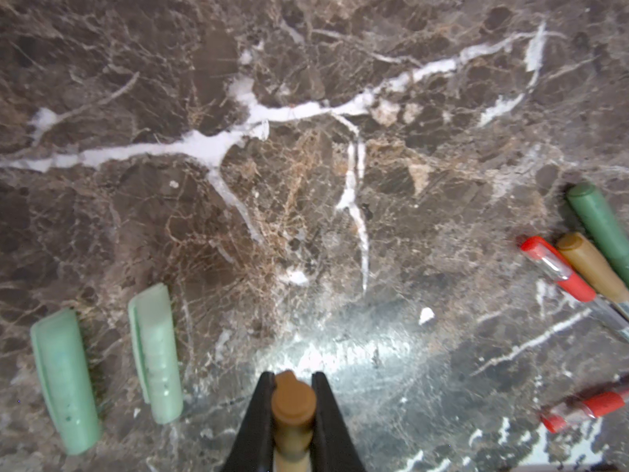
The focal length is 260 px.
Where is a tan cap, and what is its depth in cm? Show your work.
Pixel: (294, 399)
Endpoints: (272, 395), (315, 402)
Apparent size = sqrt((315 - 272)**2 + (402 - 395)**2) = 44 px
True size ~ 1.2 cm
Distance = focal length * true size / apparent size = 260 * 1.2 / 44 = 7.1 cm
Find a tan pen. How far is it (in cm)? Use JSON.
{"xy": [577, 249], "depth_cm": 15.3}
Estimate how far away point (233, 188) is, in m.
0.12
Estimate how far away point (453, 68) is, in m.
0.13
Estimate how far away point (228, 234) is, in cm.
12.0
